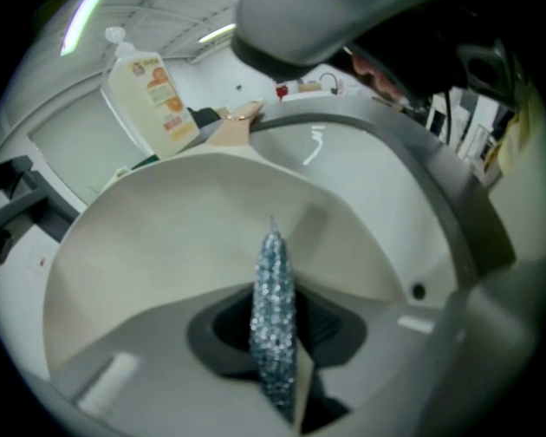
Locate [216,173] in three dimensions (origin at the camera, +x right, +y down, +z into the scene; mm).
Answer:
(-60, -47, 127)

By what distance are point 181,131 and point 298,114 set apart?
8.68 inches

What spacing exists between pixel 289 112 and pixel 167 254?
0.265m

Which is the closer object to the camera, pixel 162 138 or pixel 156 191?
pixel 156 191

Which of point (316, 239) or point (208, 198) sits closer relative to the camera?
point (316, 239)

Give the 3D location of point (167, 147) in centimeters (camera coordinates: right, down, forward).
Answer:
(-20.0, -13.4, 18.9)

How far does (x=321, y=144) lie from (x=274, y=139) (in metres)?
0.071

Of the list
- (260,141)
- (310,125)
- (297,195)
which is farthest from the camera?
(260,141)

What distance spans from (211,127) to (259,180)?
0.911ft

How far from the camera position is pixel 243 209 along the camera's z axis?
0.138m

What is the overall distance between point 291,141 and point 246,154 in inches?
3.75

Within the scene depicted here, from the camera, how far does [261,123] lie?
0.552 feet

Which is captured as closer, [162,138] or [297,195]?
[297,195]

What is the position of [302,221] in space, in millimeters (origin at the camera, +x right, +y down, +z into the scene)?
(25, 3, 111)

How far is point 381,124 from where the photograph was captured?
97 millimetres

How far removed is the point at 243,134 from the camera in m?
0.131

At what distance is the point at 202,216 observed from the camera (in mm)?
143

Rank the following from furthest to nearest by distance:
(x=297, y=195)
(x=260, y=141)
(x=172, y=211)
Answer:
(x=260, y=141) → (x=172, y=211) → (x=297, y=195)

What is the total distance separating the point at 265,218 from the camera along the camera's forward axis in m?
0.130

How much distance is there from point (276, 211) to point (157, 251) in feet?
0.501

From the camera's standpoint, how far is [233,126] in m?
0.135

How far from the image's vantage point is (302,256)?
11.6 cm

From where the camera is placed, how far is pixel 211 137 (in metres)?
0.129
